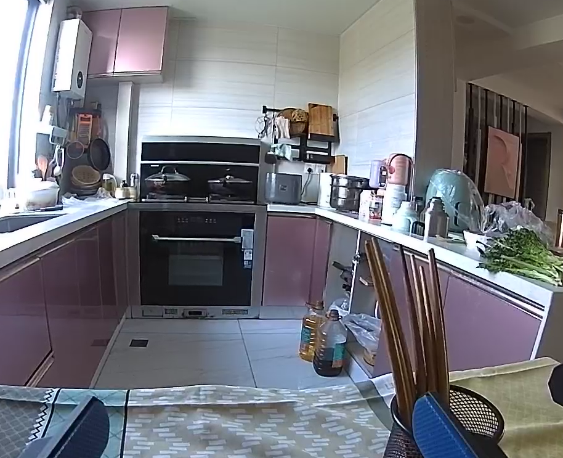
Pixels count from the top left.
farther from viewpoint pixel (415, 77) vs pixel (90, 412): pixel (415, 77)
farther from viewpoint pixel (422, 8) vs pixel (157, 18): pixel (157, 18)
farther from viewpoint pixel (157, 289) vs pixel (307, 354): pixel (157, 289)
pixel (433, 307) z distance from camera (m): 0.29
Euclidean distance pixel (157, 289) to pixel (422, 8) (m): 2.45
